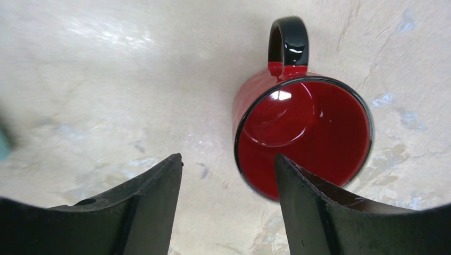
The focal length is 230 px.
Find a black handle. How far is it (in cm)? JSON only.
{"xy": [289, 37], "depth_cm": 12.9}
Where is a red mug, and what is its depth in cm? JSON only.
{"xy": [302, 119], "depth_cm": 22.1}
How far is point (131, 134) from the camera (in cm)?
22.7
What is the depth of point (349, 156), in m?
0.159
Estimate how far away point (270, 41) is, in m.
0.169
